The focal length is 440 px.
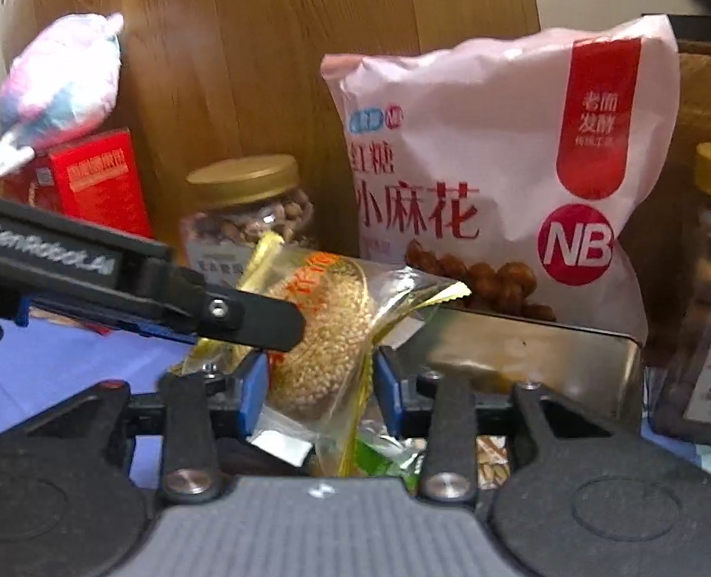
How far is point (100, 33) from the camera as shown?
333mm

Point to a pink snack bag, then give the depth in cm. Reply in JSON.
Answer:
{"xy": [495, 181], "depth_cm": 23.0}

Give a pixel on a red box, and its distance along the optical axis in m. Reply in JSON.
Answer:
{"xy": [95, 181], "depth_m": 0.367}

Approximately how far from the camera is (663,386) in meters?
0.22

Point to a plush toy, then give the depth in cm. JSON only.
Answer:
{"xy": [60, 81], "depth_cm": 30.5}

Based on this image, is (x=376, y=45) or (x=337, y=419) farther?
(x=376, y=45)

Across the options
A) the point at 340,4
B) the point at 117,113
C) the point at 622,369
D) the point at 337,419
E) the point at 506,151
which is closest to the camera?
the point at 337,419

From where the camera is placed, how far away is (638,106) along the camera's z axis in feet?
0.62

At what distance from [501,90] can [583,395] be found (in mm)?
168

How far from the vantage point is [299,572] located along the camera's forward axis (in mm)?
44

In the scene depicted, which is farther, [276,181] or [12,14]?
[12,14]

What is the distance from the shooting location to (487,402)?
9.5 cm

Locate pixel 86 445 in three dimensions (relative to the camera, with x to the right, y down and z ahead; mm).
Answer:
(-45, 28, 61)

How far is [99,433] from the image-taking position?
0.07 metres

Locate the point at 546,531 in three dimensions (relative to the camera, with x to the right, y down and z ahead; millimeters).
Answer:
(26, 32, 48)

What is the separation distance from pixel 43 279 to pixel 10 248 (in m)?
0.01

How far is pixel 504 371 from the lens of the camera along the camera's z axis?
0.21 metres

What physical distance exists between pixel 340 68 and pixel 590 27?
0.18 m

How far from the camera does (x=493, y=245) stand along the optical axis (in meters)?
0.23

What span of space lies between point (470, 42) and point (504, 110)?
0.06 meters

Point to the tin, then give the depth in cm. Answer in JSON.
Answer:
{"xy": [536, 351], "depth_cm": 21.0}
